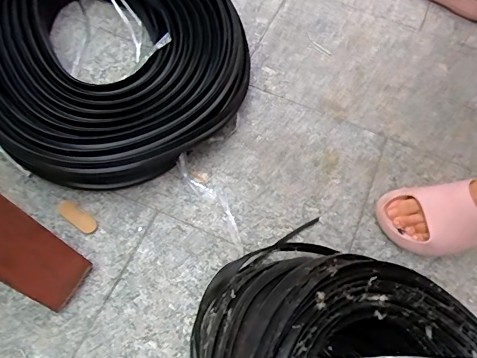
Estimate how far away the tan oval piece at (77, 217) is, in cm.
64.8
